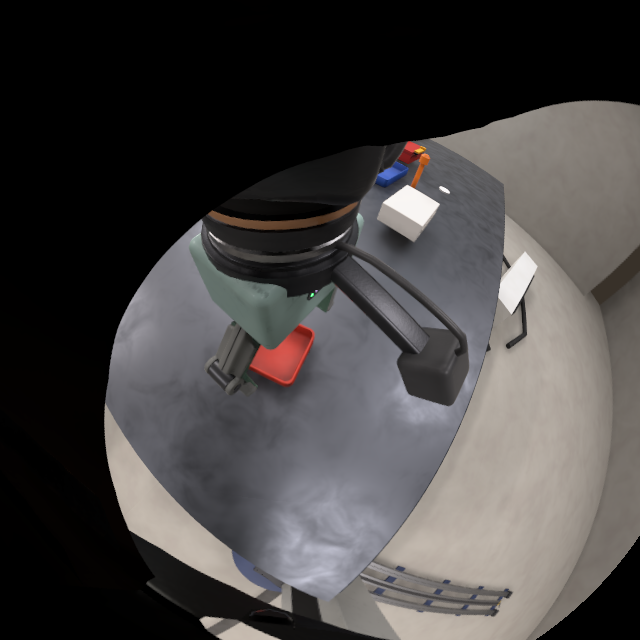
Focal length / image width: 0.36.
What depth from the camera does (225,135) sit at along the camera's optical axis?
0.70 inches

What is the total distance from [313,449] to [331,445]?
0.075 ft

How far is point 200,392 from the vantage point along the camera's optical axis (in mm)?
268

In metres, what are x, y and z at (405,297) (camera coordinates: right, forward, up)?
(0.146, 0.379, 0.039)

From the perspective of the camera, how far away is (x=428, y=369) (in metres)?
0.076

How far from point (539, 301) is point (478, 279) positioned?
102.54 inches

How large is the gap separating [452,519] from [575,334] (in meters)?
2.938

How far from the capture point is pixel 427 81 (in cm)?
1.6

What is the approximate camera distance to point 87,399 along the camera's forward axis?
11mm

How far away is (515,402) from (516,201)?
3.278 m

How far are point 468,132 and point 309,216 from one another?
4.241 meters

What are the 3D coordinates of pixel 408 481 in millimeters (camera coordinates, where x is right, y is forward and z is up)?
(117, 241, -214)

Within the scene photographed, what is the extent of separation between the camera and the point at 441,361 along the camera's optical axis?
7.5 cm

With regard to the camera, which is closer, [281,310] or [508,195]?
[281,310]

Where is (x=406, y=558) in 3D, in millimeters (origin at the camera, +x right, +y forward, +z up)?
(486, 742, -1340)

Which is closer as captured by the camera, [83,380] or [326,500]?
[83,380]

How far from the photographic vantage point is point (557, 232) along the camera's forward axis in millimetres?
2174

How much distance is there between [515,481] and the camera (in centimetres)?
95.6

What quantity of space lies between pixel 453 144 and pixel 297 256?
4294 mm

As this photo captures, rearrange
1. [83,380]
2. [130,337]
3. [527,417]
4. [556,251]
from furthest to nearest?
[556,251] → [527,417] → [130,337] → [83,380]

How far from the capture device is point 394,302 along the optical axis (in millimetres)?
88

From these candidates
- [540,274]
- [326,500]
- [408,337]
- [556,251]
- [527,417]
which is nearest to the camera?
[408,337]

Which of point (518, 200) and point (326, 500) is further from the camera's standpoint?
point (518, 200)
